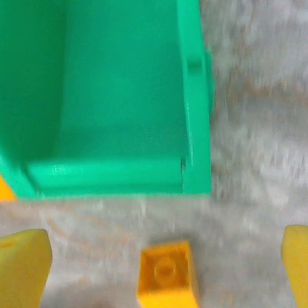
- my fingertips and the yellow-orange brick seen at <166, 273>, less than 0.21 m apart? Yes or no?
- Yes
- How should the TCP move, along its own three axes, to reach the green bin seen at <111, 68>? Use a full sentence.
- The move that takes the tool tip to the green bin seen at <111, 68>, in its own frame, is 0.040 m to the left, 0.025 m up and 0.147 m forward.
